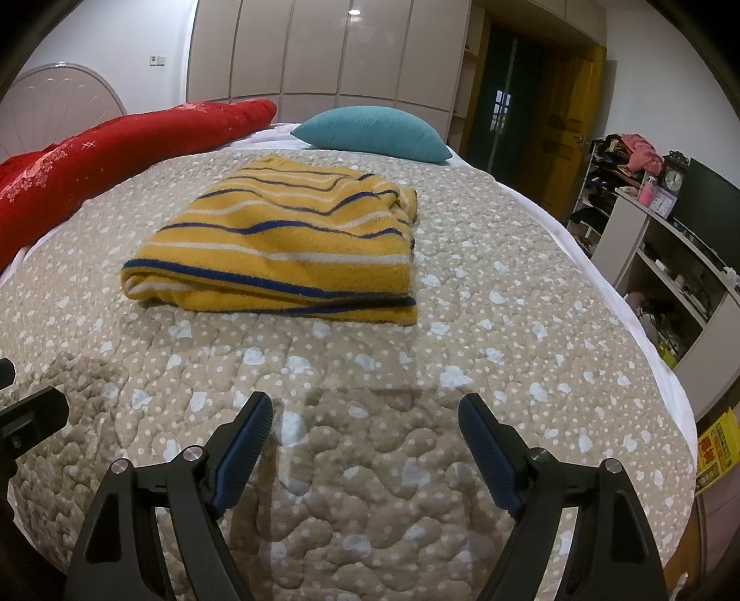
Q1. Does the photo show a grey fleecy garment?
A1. no

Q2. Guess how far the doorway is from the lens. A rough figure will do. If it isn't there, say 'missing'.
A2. Looks like 209 cm.

